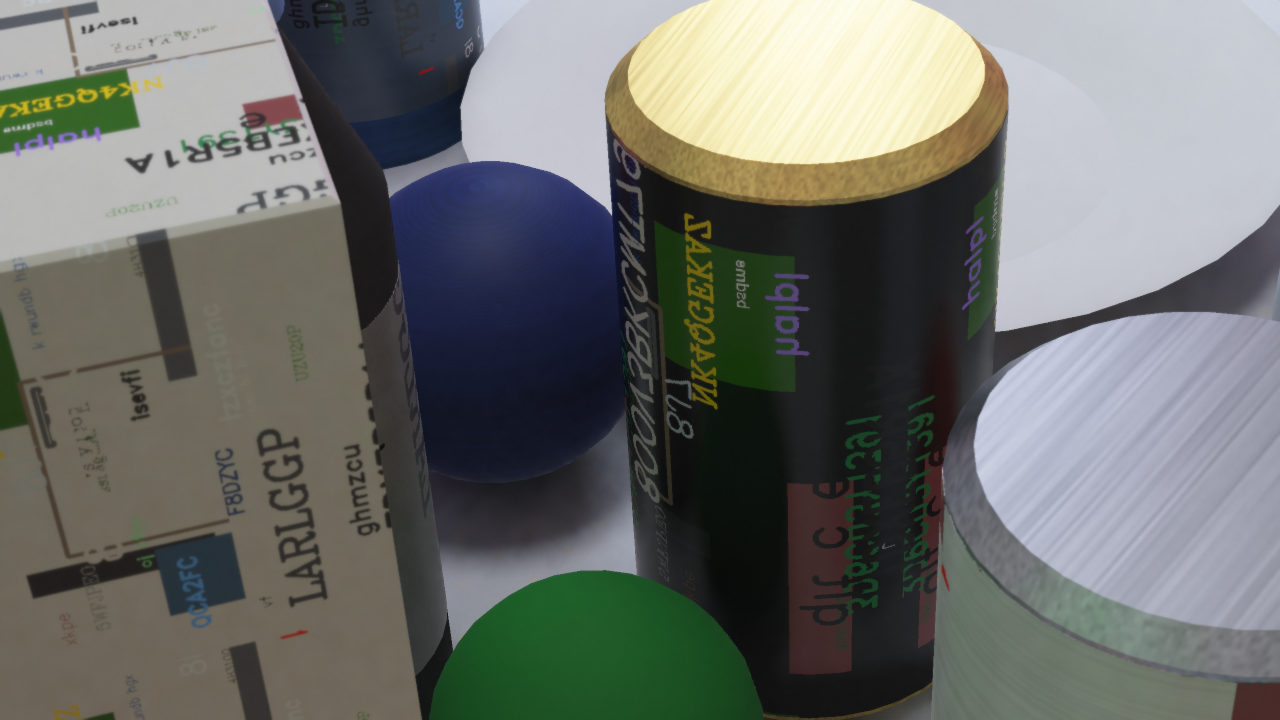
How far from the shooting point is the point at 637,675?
344 millimetres

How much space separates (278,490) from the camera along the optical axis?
0.801 ft

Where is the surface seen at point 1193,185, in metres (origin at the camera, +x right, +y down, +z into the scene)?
(0.132, -0.042, 0.522)

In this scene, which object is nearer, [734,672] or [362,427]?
[362,427]

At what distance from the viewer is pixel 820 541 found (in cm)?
37.5

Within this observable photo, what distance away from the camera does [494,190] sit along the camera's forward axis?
1.425 feet

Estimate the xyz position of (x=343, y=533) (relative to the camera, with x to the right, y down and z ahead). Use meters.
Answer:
(-0.034, 0.020, 0.250)

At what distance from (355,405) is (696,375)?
12.7 cm

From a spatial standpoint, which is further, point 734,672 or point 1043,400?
point 734,672

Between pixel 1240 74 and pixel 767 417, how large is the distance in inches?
9.73

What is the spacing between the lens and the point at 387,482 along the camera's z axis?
1.223 feet

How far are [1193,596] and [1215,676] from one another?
0.011 meters

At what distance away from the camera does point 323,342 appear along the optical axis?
0.769ft

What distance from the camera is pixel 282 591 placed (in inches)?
9.95

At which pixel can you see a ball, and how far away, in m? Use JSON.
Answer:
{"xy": [509, 318], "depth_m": 0.423}

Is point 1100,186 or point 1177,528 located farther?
point 1100,186

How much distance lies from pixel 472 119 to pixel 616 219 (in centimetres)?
18.9

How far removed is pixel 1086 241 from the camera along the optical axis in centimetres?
51.4
